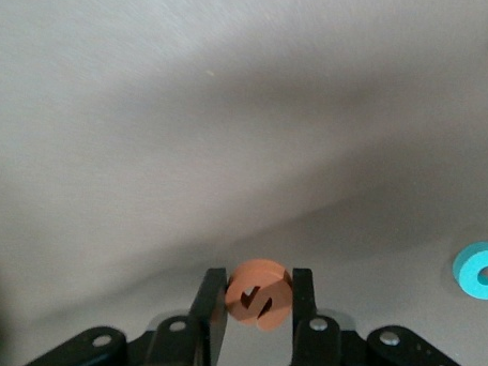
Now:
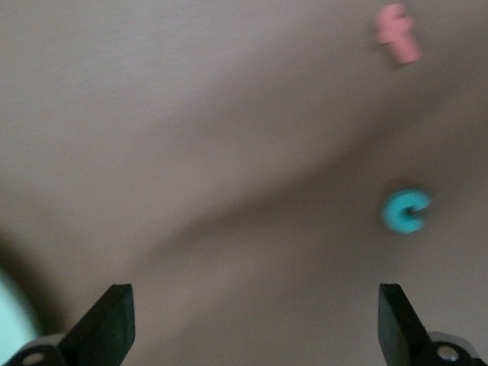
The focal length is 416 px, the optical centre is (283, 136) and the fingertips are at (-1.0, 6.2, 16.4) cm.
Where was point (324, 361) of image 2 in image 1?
out of view
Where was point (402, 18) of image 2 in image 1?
out of view
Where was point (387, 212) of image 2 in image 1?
[461, 269]
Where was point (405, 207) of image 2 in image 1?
[481, 267]
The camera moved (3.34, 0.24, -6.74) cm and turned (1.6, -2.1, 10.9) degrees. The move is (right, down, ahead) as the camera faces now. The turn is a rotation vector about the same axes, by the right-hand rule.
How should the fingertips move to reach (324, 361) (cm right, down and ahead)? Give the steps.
In image 1: out of view, so can't triangulate
Depth by eye: about 27.0 cm
Right of the camera = (x - centre x) * depth / focal length = (324 - 283) * 27.0 / 416 = 2.7 cm
Down from the camera = (y - centre y) * depth / focal length = (361 - 136) * 27.0 / 416 = 14.6 cm
Offset = (right, down, depth) - fingertips = (2.7, 14.6, 27.0) - (-1.0, 6.2, 16.4) = (3.7, 8.4, 10.6) cm
Would closing now pinch that exact spot? no
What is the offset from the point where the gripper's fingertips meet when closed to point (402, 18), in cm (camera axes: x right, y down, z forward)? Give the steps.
In image 1: out of view, so can't triangulate
Depth by eye: about 22.6 cm
Right of the camera = (x - centre x) * depth / focal length = (402 - 283) * 22.6 / 416 = 6.5 cm
Down from the camera = (y - centre y) * depth / focal length = (18 - 136) * 22.6 / 416 = -6.4 cm
Offset = (right, down, depth) - fingertips = (6.5, -6.4, 22.6) - (-1.0, 6.2, 16.4) = (7.5, -12.6, 6.2) cm
Would closing now pinch that exact spot? no
